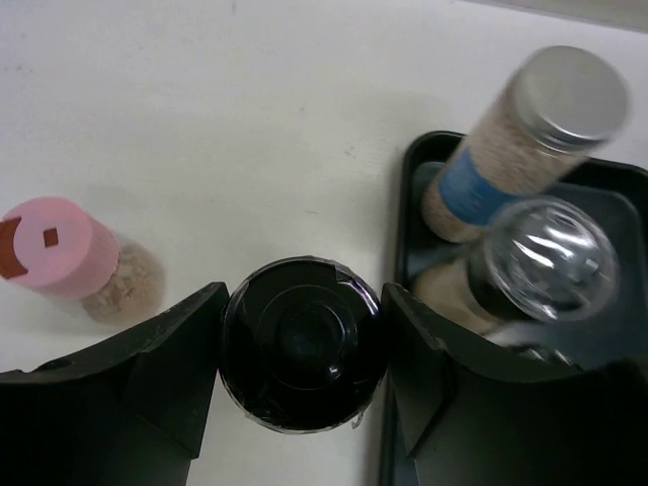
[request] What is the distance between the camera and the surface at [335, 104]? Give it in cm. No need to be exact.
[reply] about 36 cm
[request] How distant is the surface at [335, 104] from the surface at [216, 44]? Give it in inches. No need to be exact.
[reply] about 5 in
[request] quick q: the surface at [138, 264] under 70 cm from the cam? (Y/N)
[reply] Y
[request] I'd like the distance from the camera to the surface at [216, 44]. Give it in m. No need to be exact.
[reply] about 0.37 m
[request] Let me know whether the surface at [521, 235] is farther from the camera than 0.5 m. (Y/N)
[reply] N
